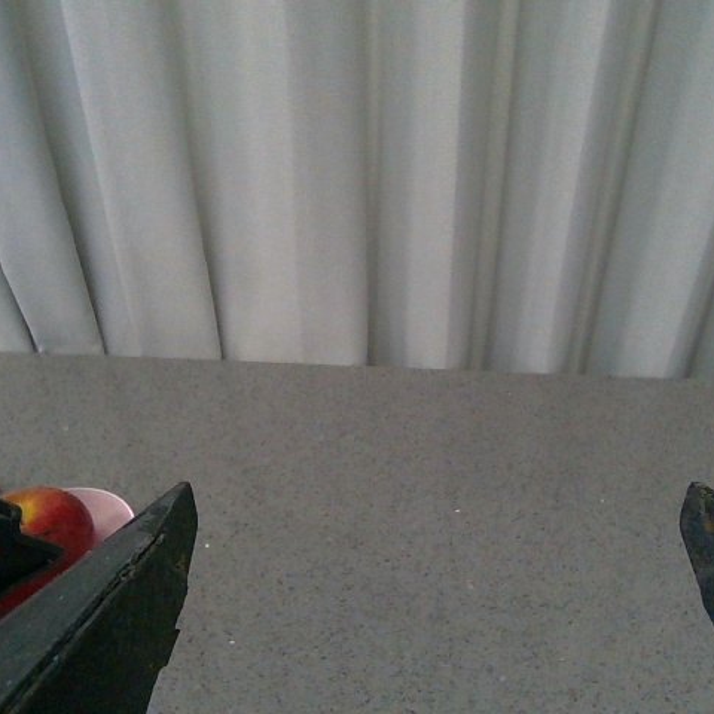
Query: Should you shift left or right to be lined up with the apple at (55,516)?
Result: left
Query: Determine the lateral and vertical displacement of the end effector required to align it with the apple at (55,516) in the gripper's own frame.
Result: 8.5 in to the left and 8.0 in down.
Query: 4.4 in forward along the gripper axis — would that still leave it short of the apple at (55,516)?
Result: Yes.
